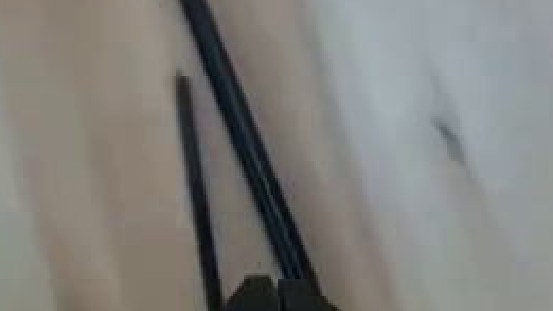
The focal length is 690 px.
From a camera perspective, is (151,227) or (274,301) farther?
(151,227)

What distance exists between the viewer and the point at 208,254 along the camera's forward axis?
166 mm

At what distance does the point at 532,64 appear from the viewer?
0.558 feet

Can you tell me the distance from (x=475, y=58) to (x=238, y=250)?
0.073 m

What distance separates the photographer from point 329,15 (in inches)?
6.76

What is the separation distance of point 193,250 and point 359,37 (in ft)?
0.215

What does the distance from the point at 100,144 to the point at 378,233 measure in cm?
7.1

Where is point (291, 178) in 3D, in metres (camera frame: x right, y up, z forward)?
(0.003, -0.006, 0.168)

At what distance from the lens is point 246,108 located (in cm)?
16.9

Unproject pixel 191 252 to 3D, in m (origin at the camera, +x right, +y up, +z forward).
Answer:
(-0.021, -0.024, 0.166)

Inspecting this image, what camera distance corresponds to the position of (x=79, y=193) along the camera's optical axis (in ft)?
0.549

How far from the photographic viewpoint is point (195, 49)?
6.73 inches

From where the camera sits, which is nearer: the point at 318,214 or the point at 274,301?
the point at 274,301

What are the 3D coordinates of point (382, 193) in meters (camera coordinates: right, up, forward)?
(0.025, -0.009, 0.167)

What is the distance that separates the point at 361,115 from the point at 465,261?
42 millimetres

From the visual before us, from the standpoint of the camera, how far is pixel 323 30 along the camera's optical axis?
0.171 m

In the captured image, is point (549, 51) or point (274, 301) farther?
point (549, 51)

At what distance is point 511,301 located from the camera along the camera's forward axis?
164 millimetres

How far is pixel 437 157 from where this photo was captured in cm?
16.8

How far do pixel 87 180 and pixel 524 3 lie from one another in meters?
0.114
